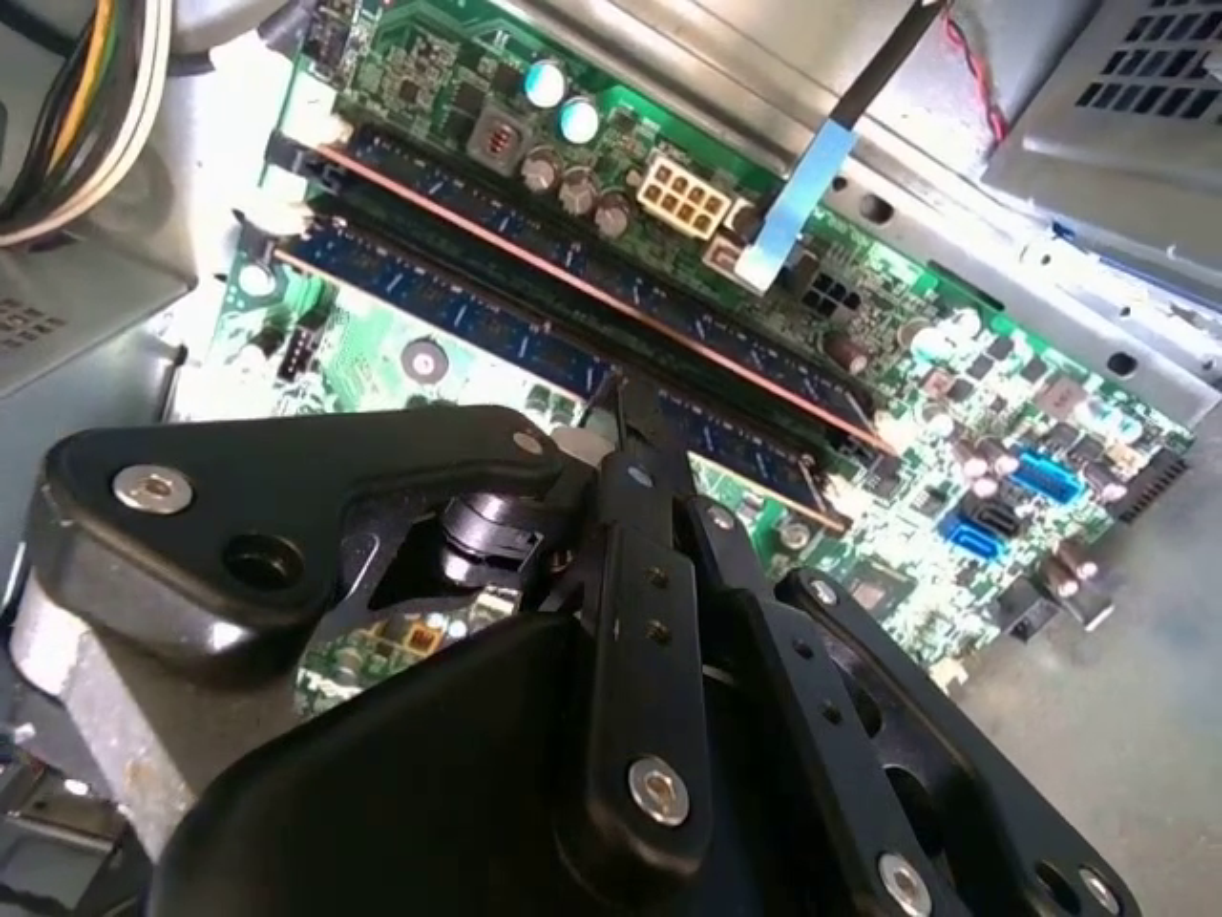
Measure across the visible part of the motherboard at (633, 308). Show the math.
True size ≈ 24.2 cm
Opposite edges: (265, 183), (1161, 489)
Size in the image = √((1161 − 265)² + (489 − 183)²) = 947 px
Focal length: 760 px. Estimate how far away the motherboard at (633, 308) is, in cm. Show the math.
Depth = focal length × true size / size in the image = 760 × 24.2 / 947 = 19.4 cm
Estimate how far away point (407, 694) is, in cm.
6.9
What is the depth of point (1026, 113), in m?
0.174
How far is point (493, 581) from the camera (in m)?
0.108
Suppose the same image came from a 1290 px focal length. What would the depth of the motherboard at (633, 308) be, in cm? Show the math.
Depth = focal length × true size / size in the image = 1290 × 24.2 / 947 = 33.0 cm
